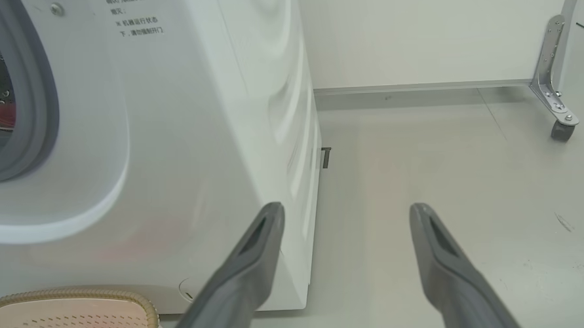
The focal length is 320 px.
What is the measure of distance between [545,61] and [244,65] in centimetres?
80.0

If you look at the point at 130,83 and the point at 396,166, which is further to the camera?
the point at 396,166

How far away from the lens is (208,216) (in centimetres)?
33.6

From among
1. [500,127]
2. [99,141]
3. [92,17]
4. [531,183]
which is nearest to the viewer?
[92,17]

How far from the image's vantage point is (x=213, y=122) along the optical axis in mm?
266

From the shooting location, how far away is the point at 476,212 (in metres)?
0.58

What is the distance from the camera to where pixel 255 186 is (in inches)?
12.22

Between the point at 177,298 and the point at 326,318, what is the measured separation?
21.8 centimetres

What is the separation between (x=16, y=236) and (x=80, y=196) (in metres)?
0.12

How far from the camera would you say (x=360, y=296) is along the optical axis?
0.49 m

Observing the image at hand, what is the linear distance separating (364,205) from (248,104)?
410 millimetres

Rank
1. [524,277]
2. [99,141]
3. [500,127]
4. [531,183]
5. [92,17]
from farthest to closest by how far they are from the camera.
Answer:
[500,127]
[531,183]
[524,277]
[99,141]
[92,17]

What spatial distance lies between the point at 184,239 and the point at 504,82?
0.84 m

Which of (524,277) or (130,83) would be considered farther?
(524,277)

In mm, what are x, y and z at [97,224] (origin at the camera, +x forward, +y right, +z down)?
(355, -203, 64)

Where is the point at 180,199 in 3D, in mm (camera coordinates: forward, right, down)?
(322, -107, 34)

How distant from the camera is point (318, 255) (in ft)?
1.87

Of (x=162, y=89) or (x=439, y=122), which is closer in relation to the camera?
(x=162, y=89)

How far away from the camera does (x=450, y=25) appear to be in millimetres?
726

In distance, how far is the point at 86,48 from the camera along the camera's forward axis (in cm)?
26.0

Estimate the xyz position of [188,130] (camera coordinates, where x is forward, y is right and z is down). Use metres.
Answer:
(0.273, -0.082, -0.026)

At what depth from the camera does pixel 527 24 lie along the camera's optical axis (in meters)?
0.70

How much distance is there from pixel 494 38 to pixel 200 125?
758 millimetres
